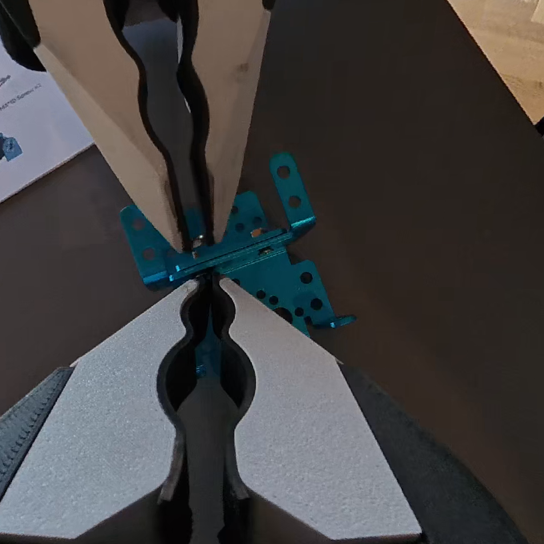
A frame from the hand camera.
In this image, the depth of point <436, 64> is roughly 21.0 cm.
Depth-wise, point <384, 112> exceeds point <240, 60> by 7.1 cm.
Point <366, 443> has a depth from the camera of 7.8 cm.
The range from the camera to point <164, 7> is 15.1 cm.
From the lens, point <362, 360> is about 16.4 cm away.
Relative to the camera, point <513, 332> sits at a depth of 16.6 cm.
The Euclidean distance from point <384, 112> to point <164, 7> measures 9.6 cm.
